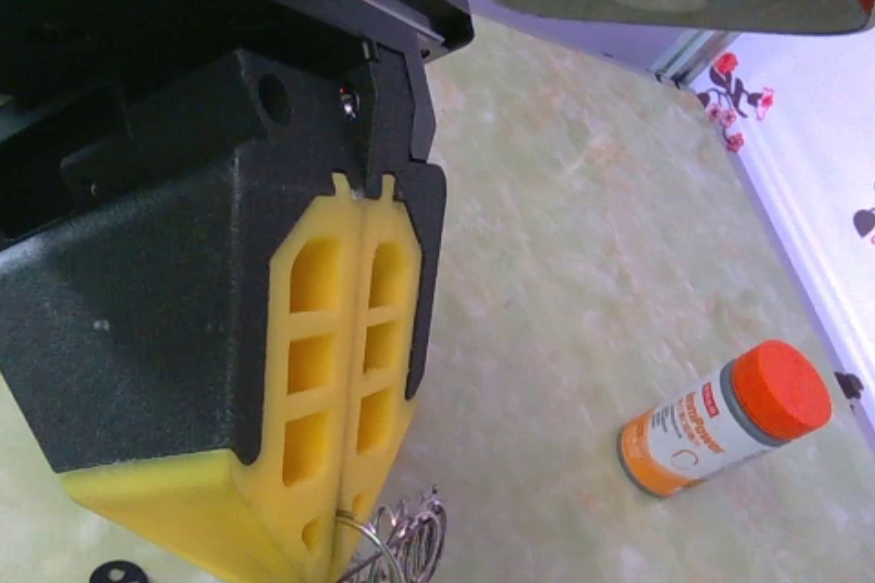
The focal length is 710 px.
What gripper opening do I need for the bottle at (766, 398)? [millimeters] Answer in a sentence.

The bottle at (766, 398) is approximately 48 mm in width.

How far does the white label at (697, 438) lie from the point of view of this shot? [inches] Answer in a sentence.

Looking through the camera, the white label at (697, 438) is about 15.3 in away.

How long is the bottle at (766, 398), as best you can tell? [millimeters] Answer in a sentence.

From one end to the other, the bottle at (766, 398) is roughly 116 mm.

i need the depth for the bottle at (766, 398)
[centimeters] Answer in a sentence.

The bottle at (766, 398) is at a depth of 35.5 cm.

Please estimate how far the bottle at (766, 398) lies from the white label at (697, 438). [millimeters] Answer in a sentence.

distance from the bottle at (766, 398) to the white label at (697, 438) is roughly 46 mm

